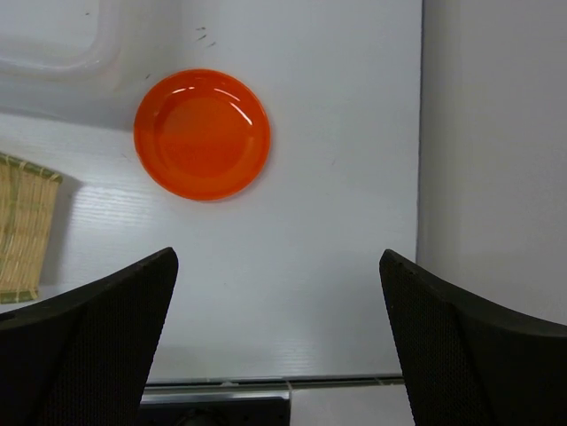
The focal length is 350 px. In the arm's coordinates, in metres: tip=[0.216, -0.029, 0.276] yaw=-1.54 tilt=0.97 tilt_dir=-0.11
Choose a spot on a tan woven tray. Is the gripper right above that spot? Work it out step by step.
Tan woven tray: pixel (28, 185)
Going straight down, the gripper lands at: (242, 244)
Offset right in the image ≈ -0.214 m
Offset up in the image ≈ 0.058 m
Image right, in the arm's axes = (cos(yaw), sin(yaw)) = (cos(-1.54), sin(-1.54)) = (0.031, -1.000)
Image up, in the arm's axes = (-sin(yaw), cos(yaw)) = (1.000, 0.031)
Move = offset right × image right + offset up × image up = -0.214 × (0.031, -1.000) + 0.058 × (1.000, 0.031) = (0.051, 0.216) m
New position = tip + move = (0.216, -0.029) + (0.051, 0.216) = (0.267, 0.187) m
Length of the move = √(0.051² + 0.216²) = 0.222 m
Lined up (within 0.02 m)? 0.222 ≥ 0.02, so no
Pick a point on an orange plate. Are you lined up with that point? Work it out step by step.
Orange plate: pixel (201, 126)
Going straight down, the gripper lands at: (242, 244)
Offset right in the image ≈ -0.050 m
Offset up in the image ≈ 0.137 m
Image right, in the arm's axes = (cos(yaw), sin(yaw)) = (cos(-1.54), sin(-1.54)) = (0.031, -1.000)
Image up, in the arm's axes = (-sin(yaw), cos(yaw)) = (1.000, 0.031)
Move = offset right × image right + offset up × image up = -0.050 × (0.031, -1.000) + 0.137 × (1.000, 0.031) = (0.135, 0.054) m
New position = tip + move = (0.216, -0.029) + (0.135, 0.054) = (0.351, 0.025) m
Length of the move = √(0.135² + 0.054²) = 0.145 m
Lined up (within 0.02 m)? 0.145 ≥ 0.02, so no
